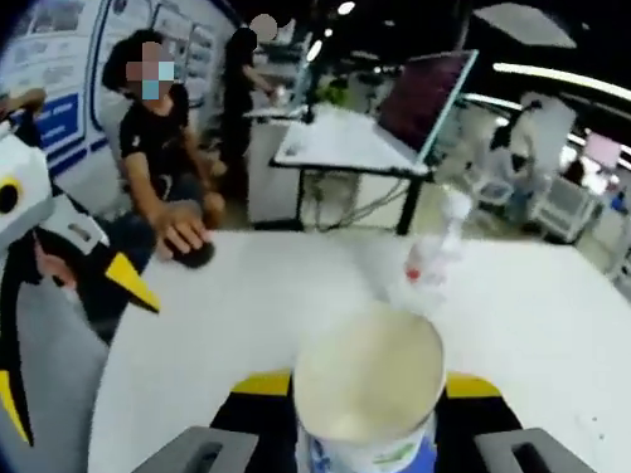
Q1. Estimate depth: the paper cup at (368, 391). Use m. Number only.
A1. 0.09

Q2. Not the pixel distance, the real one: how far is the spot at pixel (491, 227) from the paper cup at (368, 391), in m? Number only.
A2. 3.02

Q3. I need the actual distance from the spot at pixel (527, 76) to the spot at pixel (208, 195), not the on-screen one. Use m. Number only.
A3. 5.33

